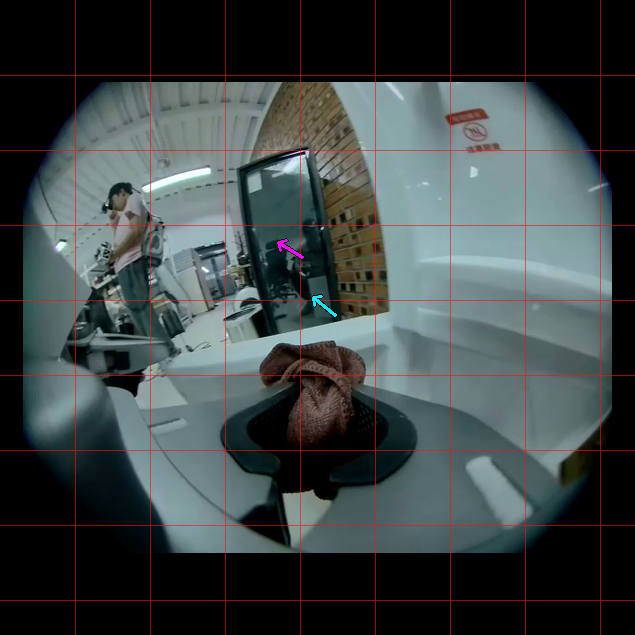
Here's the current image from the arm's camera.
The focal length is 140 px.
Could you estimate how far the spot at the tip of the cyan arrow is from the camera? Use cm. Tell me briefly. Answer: 63.6 centimeters from the camera.
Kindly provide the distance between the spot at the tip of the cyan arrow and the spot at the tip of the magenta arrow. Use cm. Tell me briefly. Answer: ~29.2 centimeters
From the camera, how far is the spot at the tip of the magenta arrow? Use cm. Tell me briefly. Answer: Depth: 56.3 centimeters.
